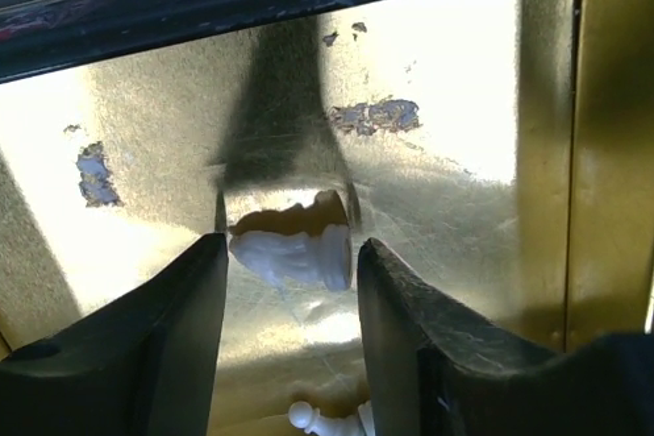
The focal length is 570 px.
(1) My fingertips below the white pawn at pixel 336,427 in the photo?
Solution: No.
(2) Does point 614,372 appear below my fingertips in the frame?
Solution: Yes.
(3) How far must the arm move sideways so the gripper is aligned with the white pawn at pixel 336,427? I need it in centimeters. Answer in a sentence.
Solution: The lateral move that lines the hand up with the white pawn at pixel 336,427 is 1.5 centimeters right.
